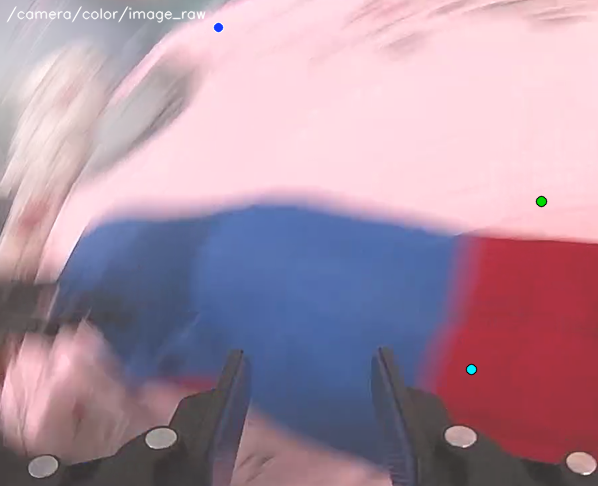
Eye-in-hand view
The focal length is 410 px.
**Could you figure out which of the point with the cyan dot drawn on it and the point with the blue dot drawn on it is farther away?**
The point with the blue dot drawn on it is further away.

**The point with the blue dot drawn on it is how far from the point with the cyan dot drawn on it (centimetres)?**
About 71.6 centimeters, straight-line.

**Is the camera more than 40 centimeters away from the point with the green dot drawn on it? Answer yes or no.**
no

